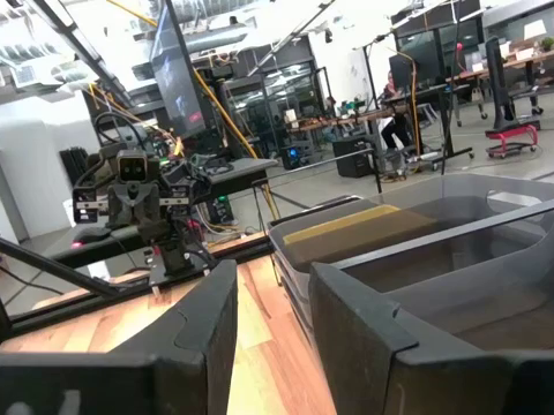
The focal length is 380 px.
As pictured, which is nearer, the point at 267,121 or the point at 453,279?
the point at 453,279

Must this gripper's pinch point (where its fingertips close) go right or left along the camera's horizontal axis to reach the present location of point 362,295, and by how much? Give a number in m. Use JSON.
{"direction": "right", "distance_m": 0.018}

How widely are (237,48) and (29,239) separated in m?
3.771

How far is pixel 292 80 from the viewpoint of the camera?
518.9 centimetres

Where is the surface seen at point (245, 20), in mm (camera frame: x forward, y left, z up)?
(4675, 405, 2357)

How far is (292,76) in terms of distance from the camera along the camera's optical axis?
16.996ft

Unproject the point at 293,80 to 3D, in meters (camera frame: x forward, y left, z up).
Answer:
(5.190, -0.218, 1.754)

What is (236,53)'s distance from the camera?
4.862 metres

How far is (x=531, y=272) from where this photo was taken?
10.11 inches

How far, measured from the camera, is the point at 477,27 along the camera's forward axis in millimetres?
5015

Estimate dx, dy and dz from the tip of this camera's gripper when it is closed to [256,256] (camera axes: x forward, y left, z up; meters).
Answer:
(0.676, 0.044, -0.084)

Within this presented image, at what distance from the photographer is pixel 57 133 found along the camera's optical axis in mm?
4721

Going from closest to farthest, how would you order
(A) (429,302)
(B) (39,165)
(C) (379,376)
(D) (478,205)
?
(C) (379,376) < (A) (429,302) < (D) (478,205) < (B) (39,165)

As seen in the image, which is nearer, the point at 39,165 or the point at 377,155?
the point at 377,155

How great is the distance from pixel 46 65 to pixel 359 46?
3.851 m

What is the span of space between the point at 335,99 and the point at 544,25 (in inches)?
92.81

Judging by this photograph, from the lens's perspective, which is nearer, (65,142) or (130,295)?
(130,295)

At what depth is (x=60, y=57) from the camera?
3643 mm

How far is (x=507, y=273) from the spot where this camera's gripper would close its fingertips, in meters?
0.208

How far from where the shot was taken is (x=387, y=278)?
0.789ft

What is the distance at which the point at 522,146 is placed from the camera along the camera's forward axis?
3997 millimetres

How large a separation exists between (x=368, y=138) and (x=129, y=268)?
11.807 feet

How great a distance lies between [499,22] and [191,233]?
18.243 feet

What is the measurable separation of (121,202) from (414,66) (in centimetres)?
393.7

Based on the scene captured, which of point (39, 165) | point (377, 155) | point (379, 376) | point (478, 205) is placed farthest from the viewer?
point (39, 165)

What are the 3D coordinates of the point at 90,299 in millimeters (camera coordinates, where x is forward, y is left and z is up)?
(732, 382, -188)

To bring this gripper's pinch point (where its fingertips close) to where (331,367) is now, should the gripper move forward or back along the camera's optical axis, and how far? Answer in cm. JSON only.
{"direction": "back", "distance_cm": 2.0}
